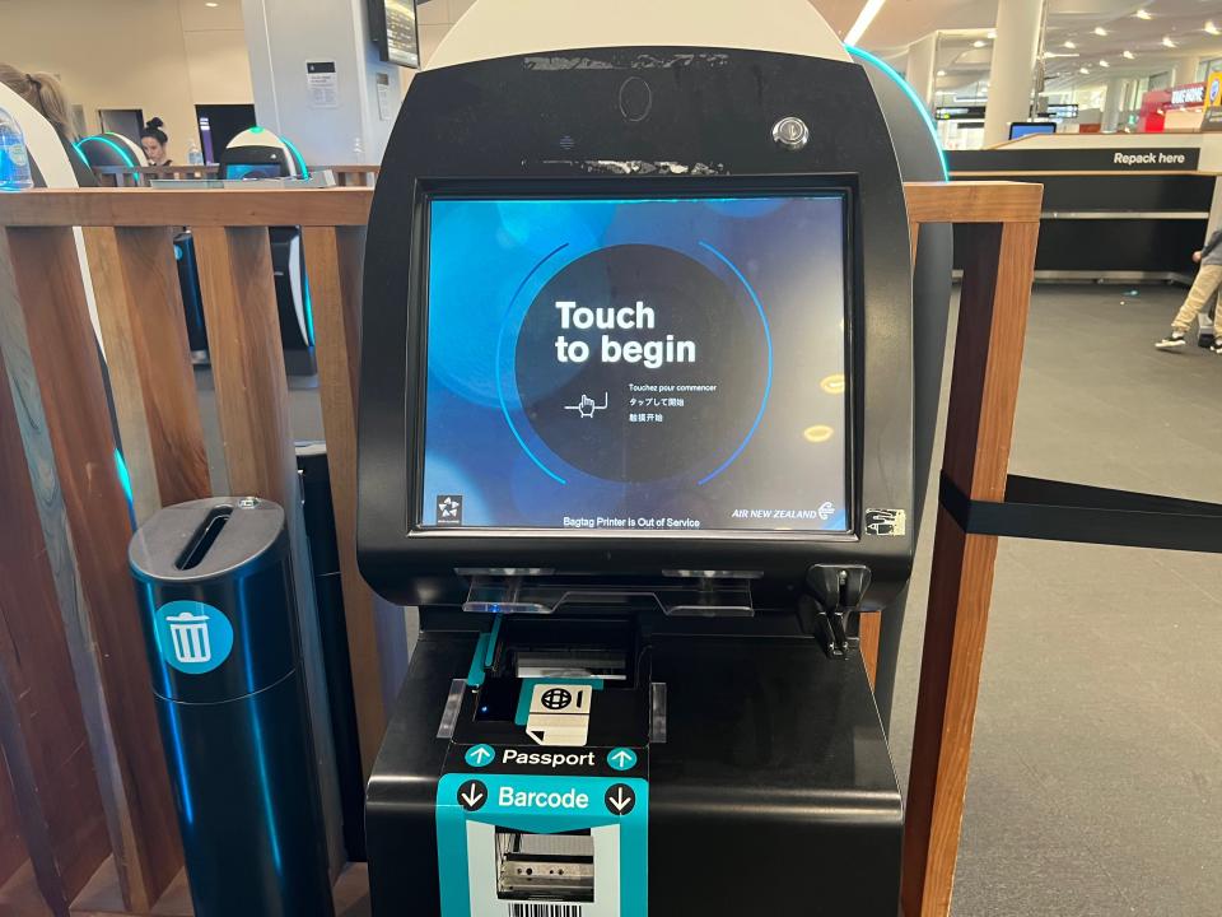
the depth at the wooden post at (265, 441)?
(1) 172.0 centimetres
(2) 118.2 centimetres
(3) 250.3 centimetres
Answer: 1
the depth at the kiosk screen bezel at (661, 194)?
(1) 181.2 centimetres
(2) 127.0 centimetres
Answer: 2
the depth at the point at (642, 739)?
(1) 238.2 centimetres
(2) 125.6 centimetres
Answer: 2
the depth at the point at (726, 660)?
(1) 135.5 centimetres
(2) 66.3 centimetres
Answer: 1
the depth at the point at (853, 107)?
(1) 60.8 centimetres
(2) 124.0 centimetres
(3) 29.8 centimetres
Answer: 2
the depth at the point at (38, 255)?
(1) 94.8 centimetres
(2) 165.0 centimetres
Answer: 2
